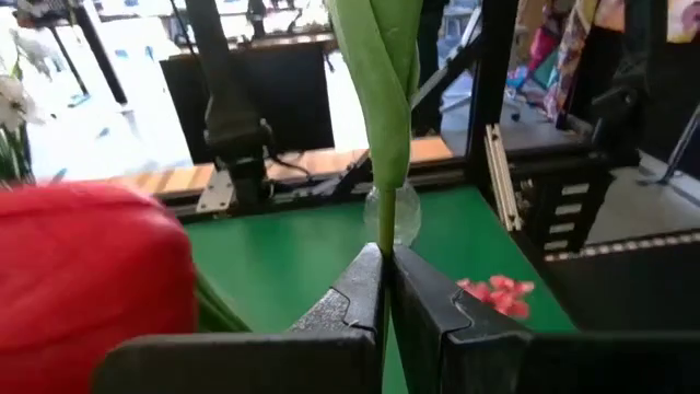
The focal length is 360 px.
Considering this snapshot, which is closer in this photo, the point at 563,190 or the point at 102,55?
the point at 563,190

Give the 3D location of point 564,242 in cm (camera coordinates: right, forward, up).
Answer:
(39.1, 65.0, -7.8)

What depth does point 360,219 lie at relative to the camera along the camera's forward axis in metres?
0.528

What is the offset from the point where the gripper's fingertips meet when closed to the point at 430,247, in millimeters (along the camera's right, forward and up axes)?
(92, 361, -44)

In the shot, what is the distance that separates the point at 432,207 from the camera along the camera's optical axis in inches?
21.26

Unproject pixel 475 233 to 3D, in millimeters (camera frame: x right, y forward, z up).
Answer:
(167, 484, -46)

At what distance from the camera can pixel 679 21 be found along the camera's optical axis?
163.4cm

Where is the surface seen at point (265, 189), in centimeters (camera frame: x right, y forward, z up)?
(-13.7, 55.0, 1.6)

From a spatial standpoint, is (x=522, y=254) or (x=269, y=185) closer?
(x=522, y=254)

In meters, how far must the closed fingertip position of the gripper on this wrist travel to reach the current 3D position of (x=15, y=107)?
0.288

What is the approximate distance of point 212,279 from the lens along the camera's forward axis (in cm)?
44.9

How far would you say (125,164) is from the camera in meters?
2.548

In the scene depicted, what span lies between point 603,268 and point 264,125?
1533 mm

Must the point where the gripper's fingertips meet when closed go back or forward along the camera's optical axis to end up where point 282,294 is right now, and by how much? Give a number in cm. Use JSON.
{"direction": "forward", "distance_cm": 31.3}

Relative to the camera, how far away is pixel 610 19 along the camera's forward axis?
6.474ft

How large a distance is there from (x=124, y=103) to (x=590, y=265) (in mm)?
3993

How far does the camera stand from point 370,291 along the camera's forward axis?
0.240 feet

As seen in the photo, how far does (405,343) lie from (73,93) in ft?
16.164

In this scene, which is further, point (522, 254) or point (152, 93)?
point (152, 93)

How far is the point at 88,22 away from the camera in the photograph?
3.039 metres

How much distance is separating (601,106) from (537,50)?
8.008ft

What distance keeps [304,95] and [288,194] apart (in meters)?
1.192

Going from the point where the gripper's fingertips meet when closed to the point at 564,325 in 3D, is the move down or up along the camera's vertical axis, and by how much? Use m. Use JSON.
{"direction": "down", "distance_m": 0.110}

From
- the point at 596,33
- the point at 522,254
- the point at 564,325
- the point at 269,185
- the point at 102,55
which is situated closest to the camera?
the point at 564,325

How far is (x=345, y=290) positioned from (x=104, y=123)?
3967 millimetres

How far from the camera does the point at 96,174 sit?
8.088 feet

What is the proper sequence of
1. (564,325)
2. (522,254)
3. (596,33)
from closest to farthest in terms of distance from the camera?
(564,325) → (522,254) → (596,33)
